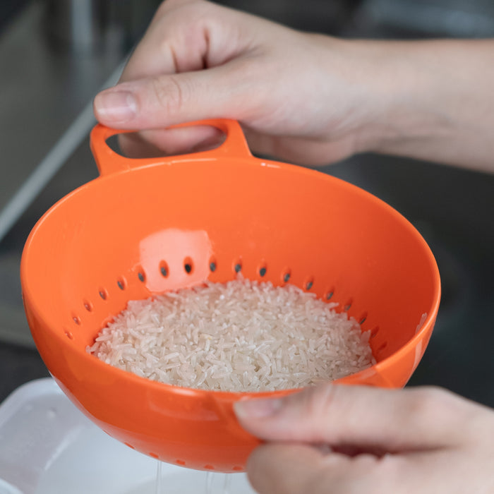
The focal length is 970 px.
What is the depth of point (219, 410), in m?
0.279
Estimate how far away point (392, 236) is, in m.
0.361
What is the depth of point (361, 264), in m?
0.380
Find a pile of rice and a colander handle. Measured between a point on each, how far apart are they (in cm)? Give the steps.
Pile of rice: at (236, 339), depth ≈ 35.4 cm
Colander handle: at (126, 164), depth ≈ 36.8 cm
Offset in the image plane ≈ 7.8 cm
Depth offset = 36.8 − 35.4 = 1.4 cm
Distance = √(offset in the image plane² + depth offset²) = √(7.8² + 1.4²) = 7.9 cm
